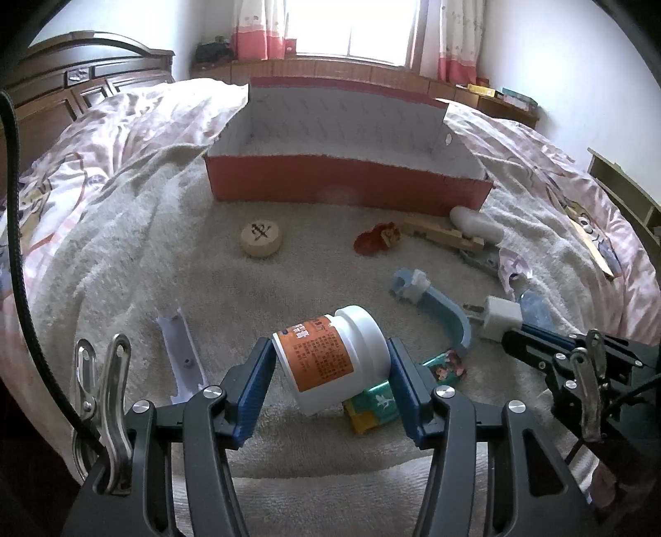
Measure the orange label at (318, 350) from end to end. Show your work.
Physical size: about 2.2 cm
Endpoints: (288, 362), (342, 341)
Size in pixels = sqrt((342 - 288)^2 + (362 - 341)^2) = 58 px
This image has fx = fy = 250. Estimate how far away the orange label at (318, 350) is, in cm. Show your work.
Depth = focal length * physical size / size in pixels = 250 * 2.2 / 58 = 9.5 cm
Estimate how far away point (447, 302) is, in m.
0.156
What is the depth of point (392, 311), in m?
0.167
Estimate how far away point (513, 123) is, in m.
0.733
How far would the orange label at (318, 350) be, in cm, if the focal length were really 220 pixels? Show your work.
Depth = focal length * physical size / size in pixels = 220 * 2.2 / 58 = 8.3 cm
